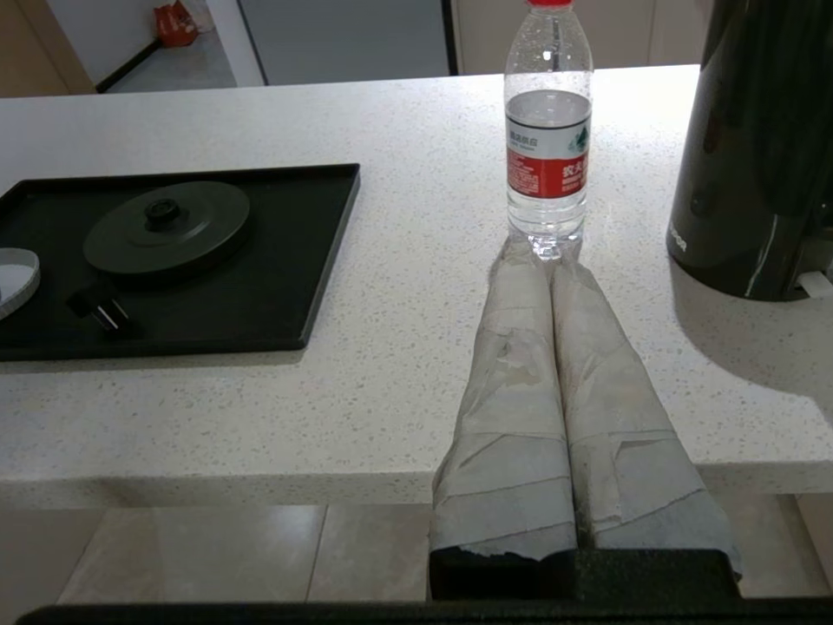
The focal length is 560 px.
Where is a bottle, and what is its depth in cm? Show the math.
Location: (549, 66)
Endpoints: (507, 128), (589, 128)
Span in the image = 589 − 507 = 82 px
True span ≈ 5.7 cm
Distance = focal length × true span ÷ span in the image = 560 × 5.7 ÷ 82 = 38.9 cm
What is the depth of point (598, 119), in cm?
62.2
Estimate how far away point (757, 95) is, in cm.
32.1
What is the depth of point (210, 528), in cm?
122.4
